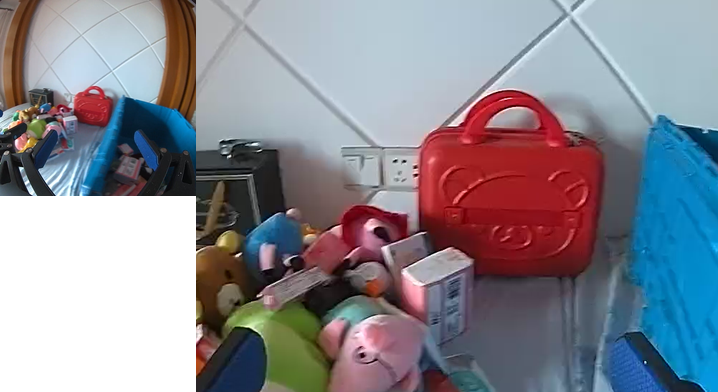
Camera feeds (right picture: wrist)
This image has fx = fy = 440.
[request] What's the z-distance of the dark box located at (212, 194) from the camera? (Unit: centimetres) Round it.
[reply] 75
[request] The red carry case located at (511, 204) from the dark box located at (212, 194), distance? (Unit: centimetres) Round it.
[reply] 53
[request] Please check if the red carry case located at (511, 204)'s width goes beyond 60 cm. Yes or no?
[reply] No
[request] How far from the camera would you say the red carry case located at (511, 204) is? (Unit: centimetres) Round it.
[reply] 67
